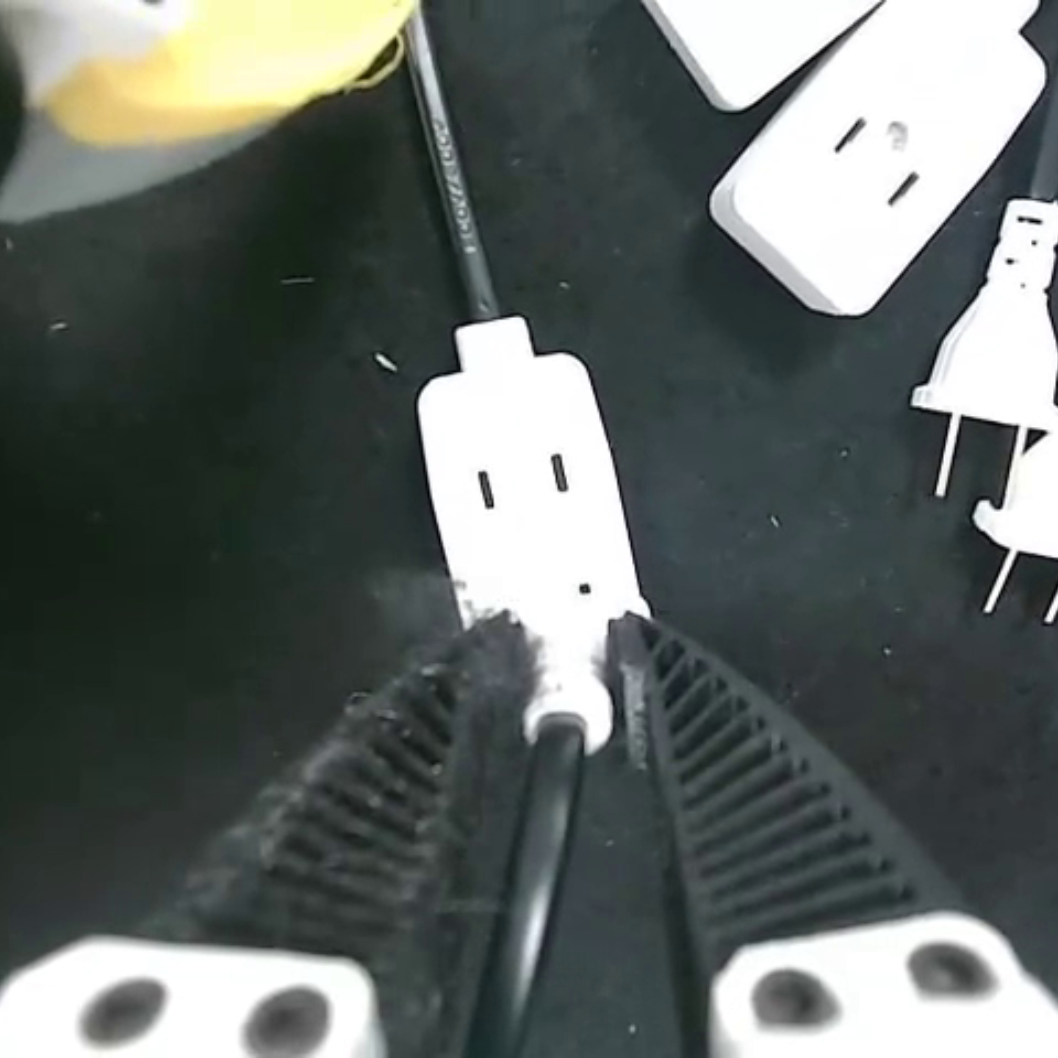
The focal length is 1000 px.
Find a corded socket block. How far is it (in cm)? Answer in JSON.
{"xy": [847, 186], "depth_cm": 15.2}
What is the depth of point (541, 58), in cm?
16.1
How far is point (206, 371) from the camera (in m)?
0.165
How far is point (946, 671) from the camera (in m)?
0.193
